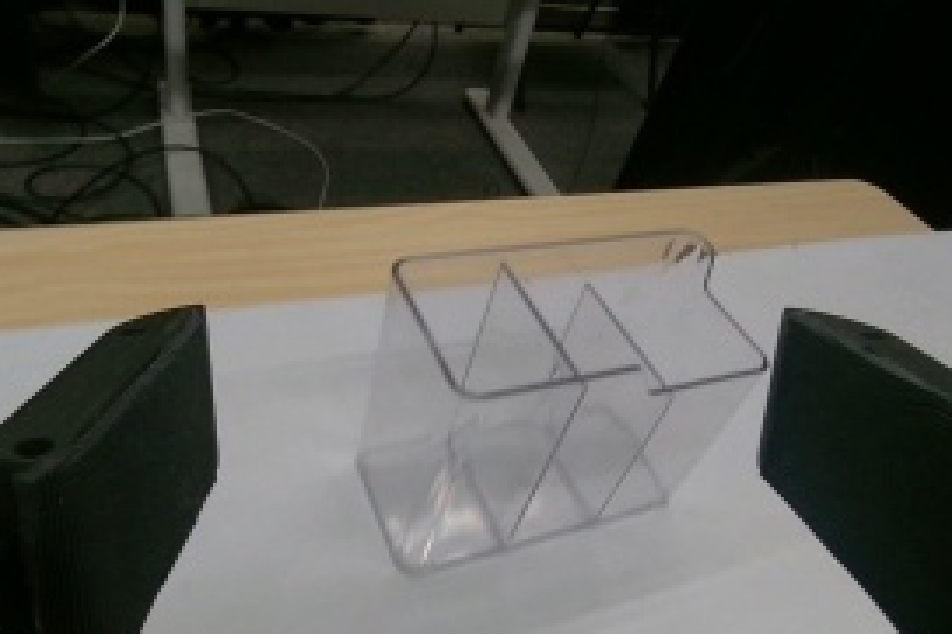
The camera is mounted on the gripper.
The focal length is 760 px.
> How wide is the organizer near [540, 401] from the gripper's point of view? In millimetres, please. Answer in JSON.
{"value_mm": 145}
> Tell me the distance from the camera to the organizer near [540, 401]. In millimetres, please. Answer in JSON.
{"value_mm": 226}
